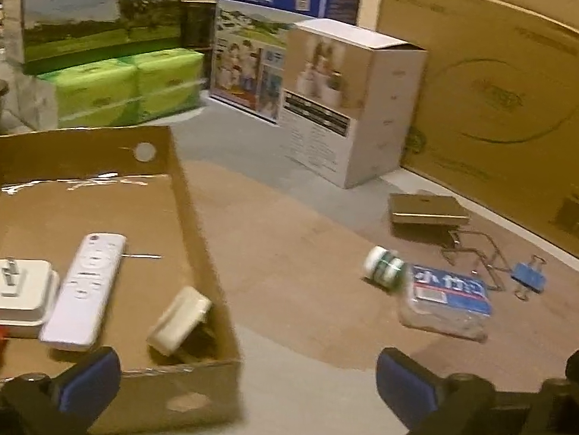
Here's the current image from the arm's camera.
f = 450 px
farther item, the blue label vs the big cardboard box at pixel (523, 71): The big cardboard box
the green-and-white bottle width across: 39 millimeters
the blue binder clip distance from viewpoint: 420 millimeters
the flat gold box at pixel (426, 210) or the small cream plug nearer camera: The small cream plug
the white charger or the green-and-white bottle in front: The white charger
